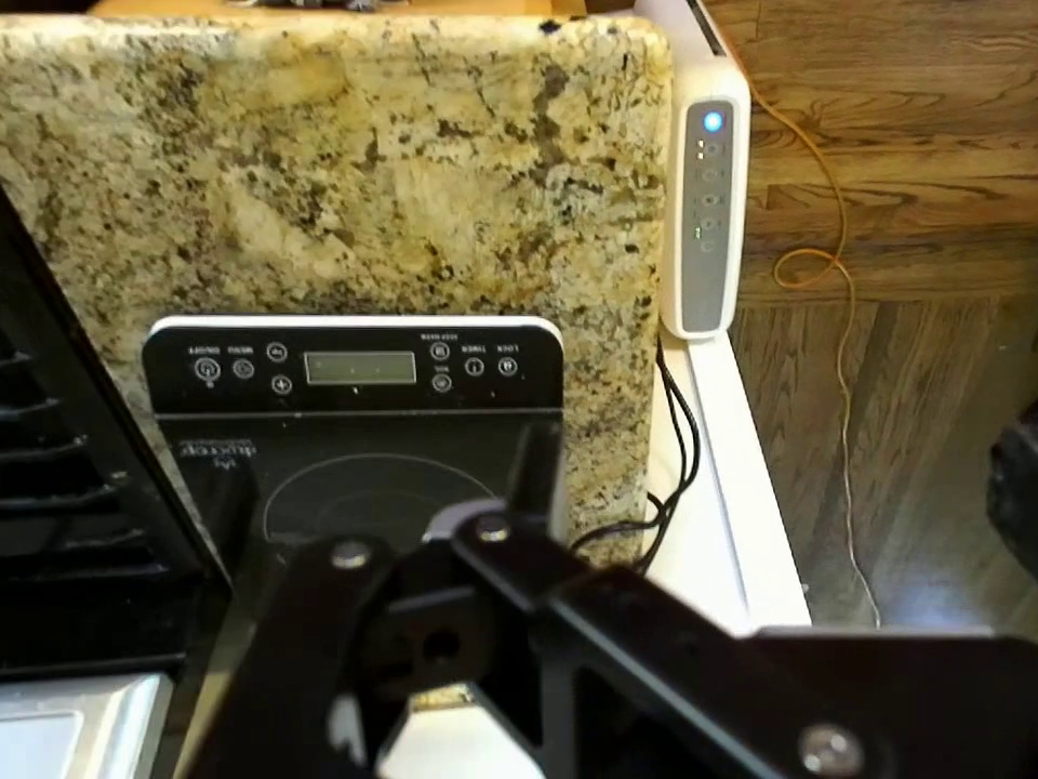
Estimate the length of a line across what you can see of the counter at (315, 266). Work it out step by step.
Actual span ~ 42.2 cm
Edge pixels: (44, 258), (657, 278)
Apparent span = sqrt((657 - 44)**2 + (278 - 258)**2) = 613 px
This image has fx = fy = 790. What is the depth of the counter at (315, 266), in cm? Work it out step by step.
Depth = focal length * actual span / apparent span = 790 * 42.2 / 613 = 54.4 cm
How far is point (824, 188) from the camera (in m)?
1.624
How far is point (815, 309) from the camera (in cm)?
184.7
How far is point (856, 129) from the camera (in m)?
1.542
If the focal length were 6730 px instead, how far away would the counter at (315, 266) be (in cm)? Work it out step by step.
Depth = focal length * actual span / apparent span = 6730 * 42.2 / 613 = 463.3 cm
